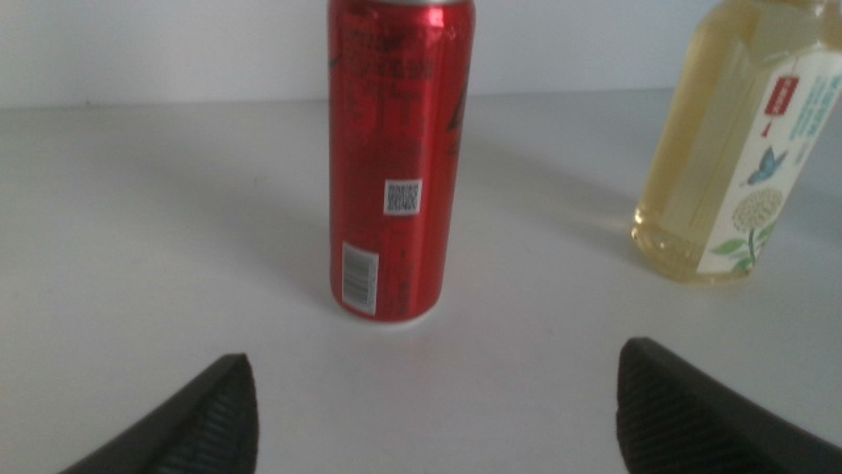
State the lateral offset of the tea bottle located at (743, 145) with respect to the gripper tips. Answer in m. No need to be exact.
0.15 m right

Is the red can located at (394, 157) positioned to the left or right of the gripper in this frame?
left

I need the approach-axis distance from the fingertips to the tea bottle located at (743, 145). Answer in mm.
about 185 mm

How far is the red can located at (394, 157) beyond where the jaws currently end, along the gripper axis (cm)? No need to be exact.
about 12 cm

